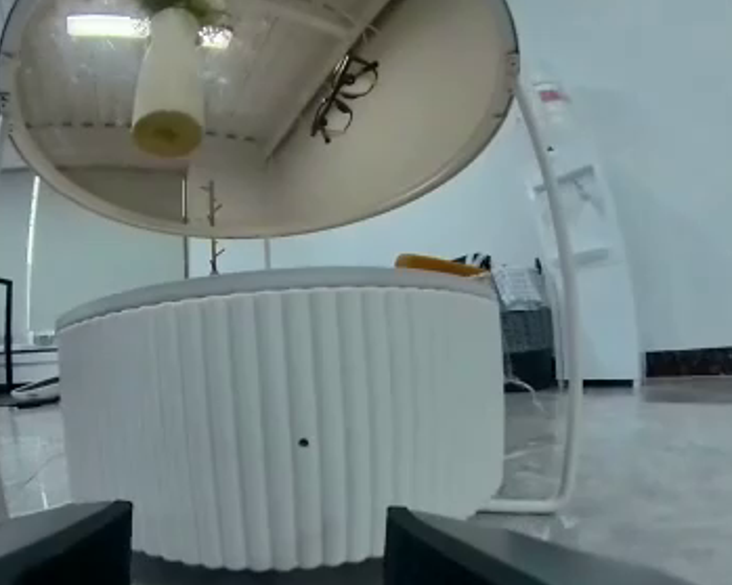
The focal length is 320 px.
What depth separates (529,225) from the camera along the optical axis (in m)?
1.587

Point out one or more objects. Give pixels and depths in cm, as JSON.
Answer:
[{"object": "ribbed drum", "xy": [288, 420], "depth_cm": 12.5}]

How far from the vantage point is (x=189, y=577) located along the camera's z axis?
13.6cm

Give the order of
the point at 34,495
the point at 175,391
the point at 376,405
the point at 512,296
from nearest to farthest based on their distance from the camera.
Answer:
the point at 175,391 < the point at 376,405 < the point at 34,495 < the point at 512,296

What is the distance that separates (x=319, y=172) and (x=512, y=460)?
50.6 centimetres

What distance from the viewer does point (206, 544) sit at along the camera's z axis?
0.104 meters

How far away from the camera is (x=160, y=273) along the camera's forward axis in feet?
9.663

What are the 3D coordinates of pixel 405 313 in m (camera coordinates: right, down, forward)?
(0.020, 0.010, 0.162)

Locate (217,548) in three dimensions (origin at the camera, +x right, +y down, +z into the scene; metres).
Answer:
(-0.061, 0.118, 0.104)

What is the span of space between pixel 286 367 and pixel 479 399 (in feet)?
0.412

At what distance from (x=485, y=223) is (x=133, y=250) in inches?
127.43

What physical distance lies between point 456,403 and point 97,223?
3862 millimetres

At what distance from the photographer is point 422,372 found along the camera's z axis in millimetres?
161

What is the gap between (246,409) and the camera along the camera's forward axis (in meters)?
0.121

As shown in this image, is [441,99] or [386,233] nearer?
[441,99]

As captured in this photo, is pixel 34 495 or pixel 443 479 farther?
pixel 34 495

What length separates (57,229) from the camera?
233.8 cm

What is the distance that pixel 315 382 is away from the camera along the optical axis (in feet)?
0.436
